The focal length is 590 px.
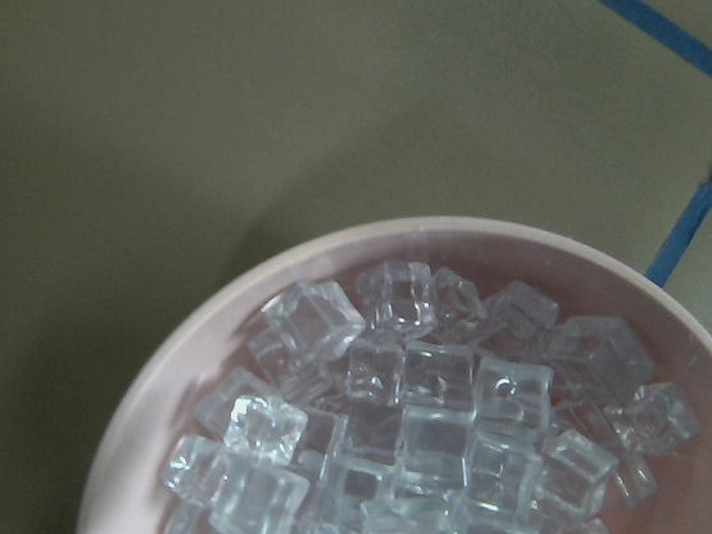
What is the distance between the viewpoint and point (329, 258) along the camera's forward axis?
175 millimetres

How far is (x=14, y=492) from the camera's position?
0.258 m

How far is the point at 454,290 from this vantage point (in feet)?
0.693

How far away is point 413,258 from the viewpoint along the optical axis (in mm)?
203

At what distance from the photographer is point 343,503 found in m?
0.201

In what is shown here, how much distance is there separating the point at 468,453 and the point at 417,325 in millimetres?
46

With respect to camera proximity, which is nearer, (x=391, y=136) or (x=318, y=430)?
(x=318, y=430)

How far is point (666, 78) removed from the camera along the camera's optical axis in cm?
25.8

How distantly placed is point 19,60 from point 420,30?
16.8cm

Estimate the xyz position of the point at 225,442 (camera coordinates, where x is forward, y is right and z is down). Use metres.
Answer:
(0.198, -0.044, 0.058)

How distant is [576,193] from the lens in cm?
25.9

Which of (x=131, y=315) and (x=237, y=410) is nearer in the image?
(x=237, y=410)

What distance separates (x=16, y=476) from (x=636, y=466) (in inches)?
9.92

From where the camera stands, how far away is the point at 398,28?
0.828ft

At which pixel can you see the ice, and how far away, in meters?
(434, 388), 0.202 meters

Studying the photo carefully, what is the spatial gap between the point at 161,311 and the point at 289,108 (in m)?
0.103

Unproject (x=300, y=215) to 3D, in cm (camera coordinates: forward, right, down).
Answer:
(25.5, -2.4, -2.2)

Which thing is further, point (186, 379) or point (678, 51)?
point (678, 51)
